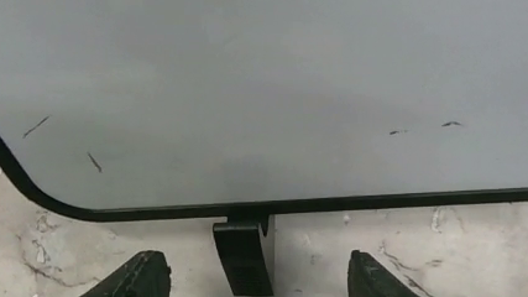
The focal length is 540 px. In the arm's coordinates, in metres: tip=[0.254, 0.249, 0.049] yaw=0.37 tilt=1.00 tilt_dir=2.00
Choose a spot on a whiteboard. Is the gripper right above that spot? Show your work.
Whiteboard: at (213, 51)
Spot straight below the gripper: (259, 264)
Error right in the image ≈ -0.005 m
Error up in the image ≈ 0.046 m
Image right, in the arm's axes = (cos(yaw), sin(yaw)) = (cos(0.37), sin(0.37)) = (0.932, 0.362)
Image up, in the arm's axes = (-sin(yaw), cos(yaw)) = (-0.362, 0.932)
Move = error right · image right + error up · image up = -0.005 · (0.932, 0.362) + 0.046 · (-0.362, 0.932) = (-0.021, 0.041) m
Goal = tip + move = (0.254, 0.249) + (-0.021, 0.041) = (0.233, 0.290) m
Distance to move = √((-0.021)² + 0.041²) = 0.046 m
Lined up (within 0.02 m)? 0.046 ≥ 0.02, so no
